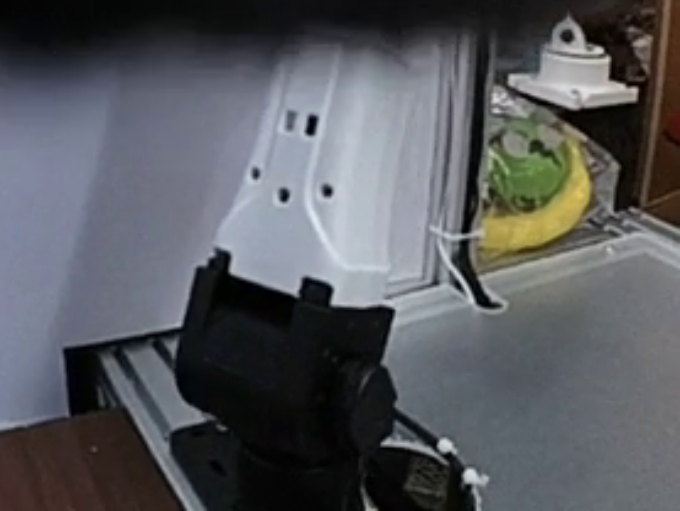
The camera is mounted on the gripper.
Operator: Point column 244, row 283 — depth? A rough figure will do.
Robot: The camera is 0.34 metres from point column 244, row 283.
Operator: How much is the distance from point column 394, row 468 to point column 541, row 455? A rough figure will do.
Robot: ~0.09 metres
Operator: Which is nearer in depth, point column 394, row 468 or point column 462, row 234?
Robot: Point column 394, row 468, by the look of it.
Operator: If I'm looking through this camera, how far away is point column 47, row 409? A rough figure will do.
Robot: Maybe 0.56 metres.
